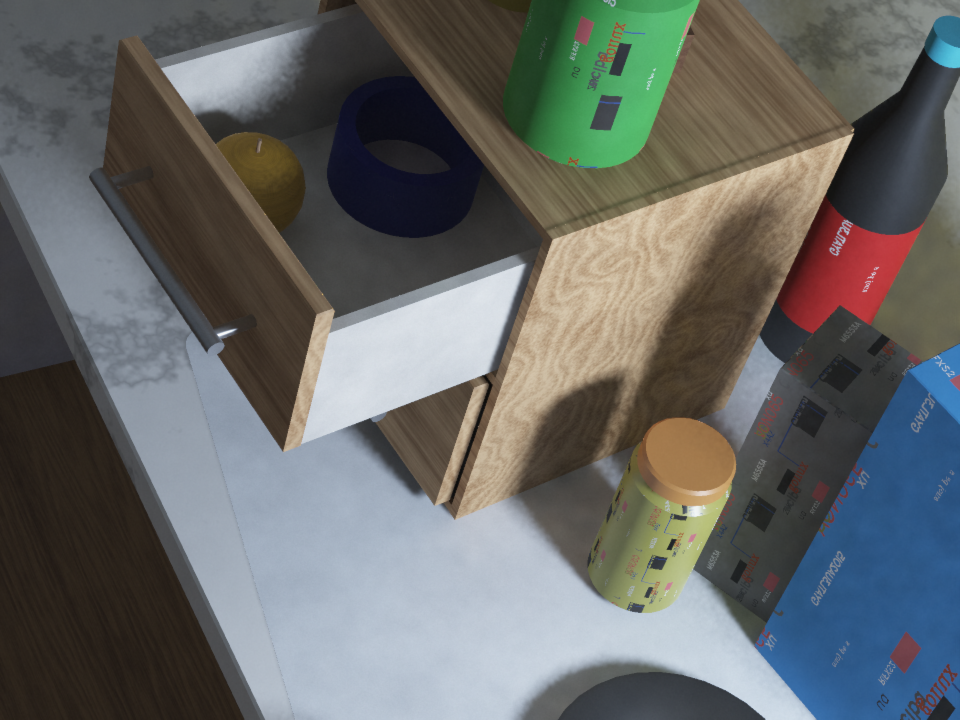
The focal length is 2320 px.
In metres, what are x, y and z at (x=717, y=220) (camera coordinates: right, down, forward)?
(0.145, -0.085, 1.414)

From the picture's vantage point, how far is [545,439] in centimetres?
151.1

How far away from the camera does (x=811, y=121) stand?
1.429 m

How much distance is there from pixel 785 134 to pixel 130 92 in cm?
39.6

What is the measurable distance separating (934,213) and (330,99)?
548 millimetres

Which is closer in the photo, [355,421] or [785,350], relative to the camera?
[355,421]

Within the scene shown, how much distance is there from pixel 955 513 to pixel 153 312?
0.575m

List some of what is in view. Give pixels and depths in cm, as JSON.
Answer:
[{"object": "jar", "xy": [661, 515], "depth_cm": 142.4}, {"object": "bottle", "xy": [872, 201], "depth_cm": 154.4}]

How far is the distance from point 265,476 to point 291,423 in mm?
192

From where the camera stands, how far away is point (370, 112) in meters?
1.497

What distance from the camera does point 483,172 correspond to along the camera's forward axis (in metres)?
1.523

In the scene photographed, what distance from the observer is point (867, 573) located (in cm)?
138.9

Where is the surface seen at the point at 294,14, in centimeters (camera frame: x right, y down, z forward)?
(-14.4, -26.8, 180.2)

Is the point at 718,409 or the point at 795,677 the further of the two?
the point at 718,409

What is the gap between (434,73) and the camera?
1.385 m

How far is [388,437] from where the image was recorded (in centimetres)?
154.3

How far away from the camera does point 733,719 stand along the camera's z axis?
1457mm

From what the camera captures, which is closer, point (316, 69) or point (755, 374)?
point (316, 69)
